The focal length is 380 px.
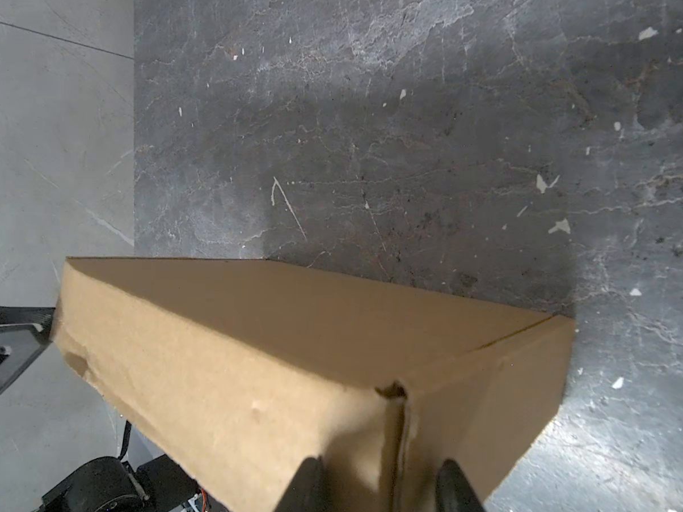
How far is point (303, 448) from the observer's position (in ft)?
0.33

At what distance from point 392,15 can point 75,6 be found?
0.55 meters

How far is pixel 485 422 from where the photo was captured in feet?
0.38

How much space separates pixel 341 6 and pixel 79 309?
26.1cm

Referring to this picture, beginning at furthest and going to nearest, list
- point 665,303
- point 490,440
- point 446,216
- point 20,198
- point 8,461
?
point 8,461
point 20,198
point 446,216
point 665,303
point 490,440

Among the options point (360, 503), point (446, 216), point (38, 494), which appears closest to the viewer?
point (360, 503)

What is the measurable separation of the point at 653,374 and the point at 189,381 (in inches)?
8.19

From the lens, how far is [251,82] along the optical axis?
14.98 inches

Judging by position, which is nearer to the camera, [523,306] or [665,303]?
[665,303]

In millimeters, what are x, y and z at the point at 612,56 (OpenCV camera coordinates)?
(132, -91, 172)

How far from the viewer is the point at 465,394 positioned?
0.10 meters

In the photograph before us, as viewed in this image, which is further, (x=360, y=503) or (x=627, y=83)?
(x=627, y=83)

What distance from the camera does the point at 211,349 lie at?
13.1 centimetres

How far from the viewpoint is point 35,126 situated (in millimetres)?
589

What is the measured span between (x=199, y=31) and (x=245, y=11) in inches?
3.62

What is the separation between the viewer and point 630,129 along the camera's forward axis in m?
0.17

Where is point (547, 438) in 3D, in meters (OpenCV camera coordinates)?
(0.120, 0.099, 0.209)

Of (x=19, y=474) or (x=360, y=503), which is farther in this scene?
(x=19, y=474)

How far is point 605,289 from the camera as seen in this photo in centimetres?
18.2

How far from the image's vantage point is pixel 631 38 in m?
0.17

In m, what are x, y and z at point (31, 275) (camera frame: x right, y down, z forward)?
(-0.463, 0.028, 0.633)

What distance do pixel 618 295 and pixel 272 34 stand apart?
334 millimetres

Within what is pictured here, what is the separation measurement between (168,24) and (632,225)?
532mm
